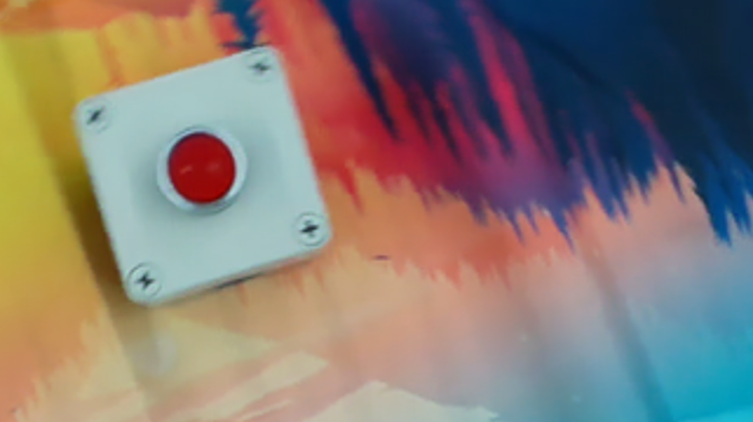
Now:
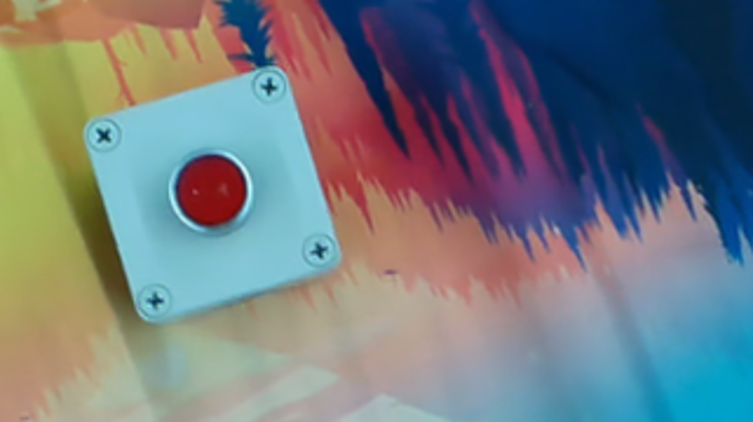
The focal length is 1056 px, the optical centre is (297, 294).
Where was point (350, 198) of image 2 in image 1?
[341, 184]
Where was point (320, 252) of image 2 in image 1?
[310, 230]
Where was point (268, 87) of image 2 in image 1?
[260, 68]
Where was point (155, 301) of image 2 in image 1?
[146, 281]
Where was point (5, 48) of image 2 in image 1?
out of view
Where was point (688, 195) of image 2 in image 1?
[676, 178]
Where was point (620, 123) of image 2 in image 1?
[607, 107]
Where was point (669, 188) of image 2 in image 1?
[658, 171]
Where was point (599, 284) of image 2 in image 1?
[588, 266]
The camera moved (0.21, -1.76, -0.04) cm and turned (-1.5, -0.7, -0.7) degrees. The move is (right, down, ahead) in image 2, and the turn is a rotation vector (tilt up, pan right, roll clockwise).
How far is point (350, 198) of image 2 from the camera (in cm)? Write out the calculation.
Match in image 1: (341, 184)
Lens distortion: small
With the camera's turn undone = (341, 184) rotated by (1.5, 0.7, 0.7) degrees = (356, 157)
Disparity in y = 157 - 198 = -41 px
Pixels from centre = 157 - 294 = -137 px
Depth = (focal length * move down - pixels from centre * move ahead) / disparity = (1056 * (-1.76) - (-137) * (-0.04)) / (-41) = (-1858.56 - 5.48) / (-41) = -1864.04 / (-41) = 45.5 cm
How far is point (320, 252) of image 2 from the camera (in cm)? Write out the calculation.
Match in image 1: (310, 230)
Lens distortion: small
With the camera's turn undone = (310, 230) rotated by (1.5, 0.7, 0.7) degrees = (324, 202)
Disparity in y = 202 - 252 = -50 px
Pixels from centre = 202 - 294 = -92 px
Depth = (focal length * move down - pixels from centre * move ahead) / disparity = (1056 * (-1.76) - (-92) * (-0.04)) / (-50) = (-1858.56 - 3.68) / (-50) = -1862.24 / (-50) = 37.2 cm
